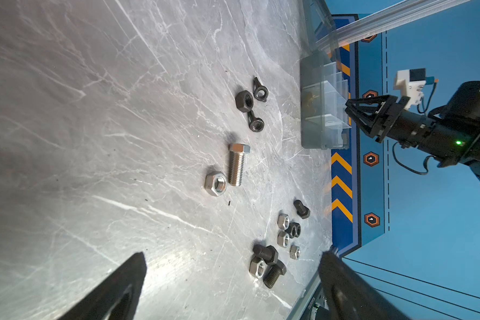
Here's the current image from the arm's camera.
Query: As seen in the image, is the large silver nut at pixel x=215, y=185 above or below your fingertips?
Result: above
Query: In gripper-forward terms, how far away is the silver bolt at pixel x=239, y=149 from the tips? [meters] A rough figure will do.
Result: 0.14 m
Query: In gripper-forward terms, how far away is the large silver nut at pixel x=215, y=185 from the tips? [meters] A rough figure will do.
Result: 0.11 m
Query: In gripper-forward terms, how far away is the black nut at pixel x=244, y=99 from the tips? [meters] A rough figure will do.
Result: 0.18 m
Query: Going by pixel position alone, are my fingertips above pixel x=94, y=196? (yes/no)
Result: no
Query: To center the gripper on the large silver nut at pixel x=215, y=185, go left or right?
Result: left
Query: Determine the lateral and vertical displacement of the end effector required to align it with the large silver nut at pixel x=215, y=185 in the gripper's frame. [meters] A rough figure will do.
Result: left by 0.02 m, down by 0.03 m
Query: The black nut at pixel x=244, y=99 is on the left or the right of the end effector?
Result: right
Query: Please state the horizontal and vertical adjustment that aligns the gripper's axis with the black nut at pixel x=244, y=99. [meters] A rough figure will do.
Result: right by 0.02 m, up by 0.05 m
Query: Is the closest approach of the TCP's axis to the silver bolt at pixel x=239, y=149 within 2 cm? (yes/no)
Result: yes
